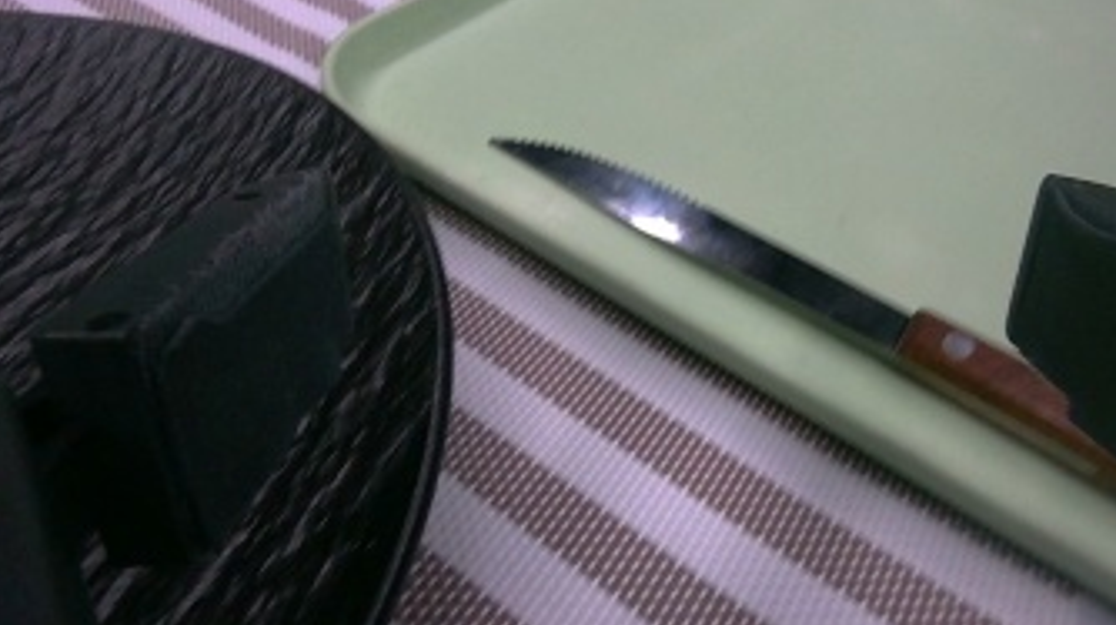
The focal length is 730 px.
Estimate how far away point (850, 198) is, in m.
0.187
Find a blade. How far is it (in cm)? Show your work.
Position in the image: (629, 195)
Edges: (519, 141), (901, 333)
Apparent size = √((901 − 519)² + (333 − 141)²) = 428 px
Real size ≈ 10.2 cm
Depth = focal length × real size ÷ apparent size = 730 × 10.2 ÷ 428 = 17.4 cm
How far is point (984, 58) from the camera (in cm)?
24.8
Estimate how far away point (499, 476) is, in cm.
12.9
